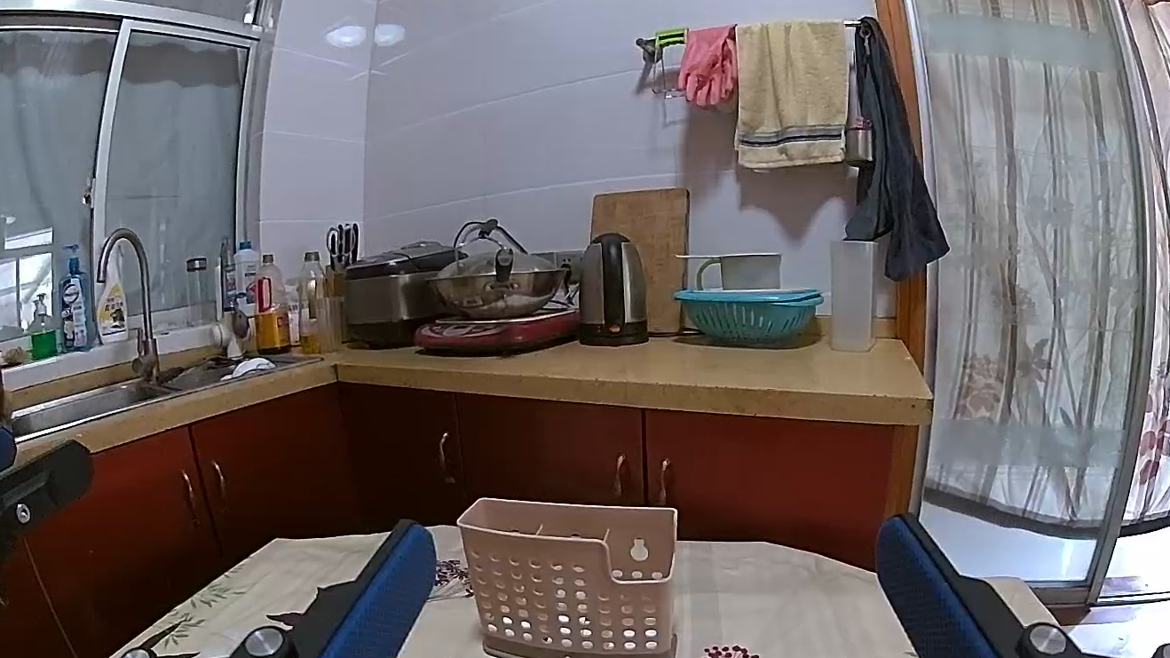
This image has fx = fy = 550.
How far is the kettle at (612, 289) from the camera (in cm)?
114.2
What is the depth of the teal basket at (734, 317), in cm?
108.7
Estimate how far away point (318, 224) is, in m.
1.48
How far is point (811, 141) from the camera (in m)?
1.06
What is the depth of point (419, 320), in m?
1.21
